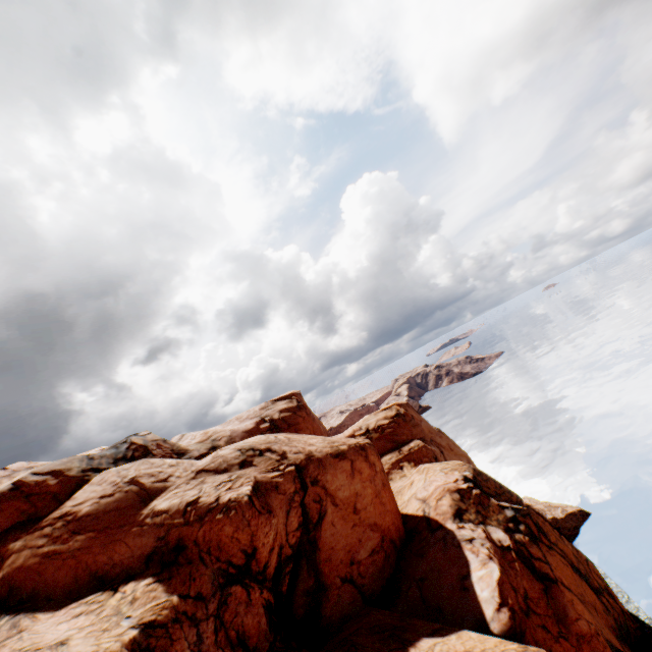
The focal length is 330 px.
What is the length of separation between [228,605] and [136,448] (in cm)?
1346

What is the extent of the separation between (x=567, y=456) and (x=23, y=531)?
2445 inches

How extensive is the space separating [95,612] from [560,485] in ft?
171

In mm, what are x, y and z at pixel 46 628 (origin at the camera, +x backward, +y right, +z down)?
(-13102, -11239, 12139)

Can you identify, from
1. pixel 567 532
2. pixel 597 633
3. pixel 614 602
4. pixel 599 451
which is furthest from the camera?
pixel 599 451

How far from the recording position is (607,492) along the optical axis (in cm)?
3866

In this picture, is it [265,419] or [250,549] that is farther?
[265,419]

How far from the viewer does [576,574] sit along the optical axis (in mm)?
22125

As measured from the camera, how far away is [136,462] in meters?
22.2

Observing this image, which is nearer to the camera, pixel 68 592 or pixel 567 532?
pixel 68 592

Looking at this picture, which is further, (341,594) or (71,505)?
(341,594)

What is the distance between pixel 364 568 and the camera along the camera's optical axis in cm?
2120

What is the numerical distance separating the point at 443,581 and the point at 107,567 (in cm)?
1855

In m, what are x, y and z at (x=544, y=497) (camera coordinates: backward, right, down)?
(-43.53, 29.18, 22.92)

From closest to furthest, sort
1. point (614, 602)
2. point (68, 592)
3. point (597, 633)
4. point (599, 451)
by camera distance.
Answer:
point (68, 592) < point (597, 633) < point (614, 602) < point (599, 451)

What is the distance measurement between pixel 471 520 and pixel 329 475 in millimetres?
10278

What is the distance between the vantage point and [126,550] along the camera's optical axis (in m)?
16.6

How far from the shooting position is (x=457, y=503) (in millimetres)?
23859

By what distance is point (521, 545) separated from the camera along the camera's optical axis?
2061 centimetres

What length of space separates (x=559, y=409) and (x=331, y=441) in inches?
2391

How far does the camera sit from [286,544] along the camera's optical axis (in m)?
18.6

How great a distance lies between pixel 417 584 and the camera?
67.0 feet

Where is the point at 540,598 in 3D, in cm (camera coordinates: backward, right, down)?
(-1836, 1208, 1535)
